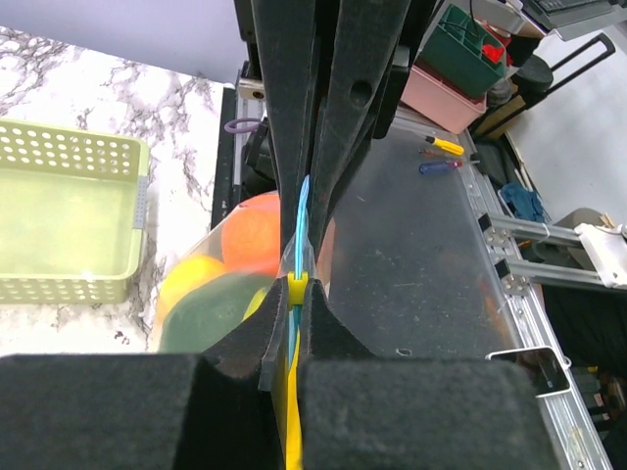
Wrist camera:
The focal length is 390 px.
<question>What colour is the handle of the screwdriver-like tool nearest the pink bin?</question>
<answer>It is yellow and black.</answer>
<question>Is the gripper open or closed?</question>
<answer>The gripper is closed, with its fingertips pinched together.</answer>
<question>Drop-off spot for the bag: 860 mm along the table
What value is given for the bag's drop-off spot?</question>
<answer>The drop-off spot for the bag is given as 860 mm along the table.</answer>
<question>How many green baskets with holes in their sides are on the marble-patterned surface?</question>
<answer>Just one</answer>
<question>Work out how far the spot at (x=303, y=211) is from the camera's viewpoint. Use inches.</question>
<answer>6.0</answer>
